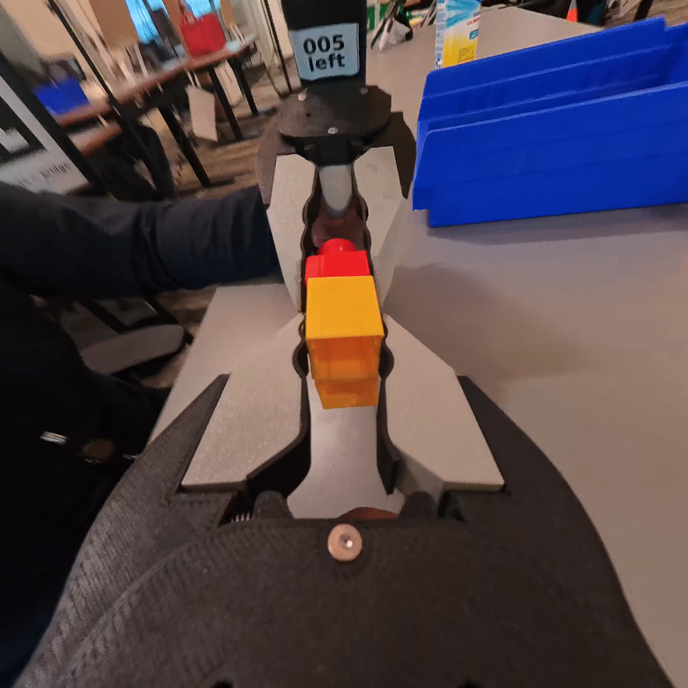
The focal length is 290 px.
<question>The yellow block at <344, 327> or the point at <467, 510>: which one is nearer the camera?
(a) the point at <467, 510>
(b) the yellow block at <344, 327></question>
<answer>a</answer>
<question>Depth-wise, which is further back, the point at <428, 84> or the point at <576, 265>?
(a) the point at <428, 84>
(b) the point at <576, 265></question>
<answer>a</answer>
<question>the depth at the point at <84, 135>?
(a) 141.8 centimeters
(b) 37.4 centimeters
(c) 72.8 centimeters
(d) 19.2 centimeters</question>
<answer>a</answer>
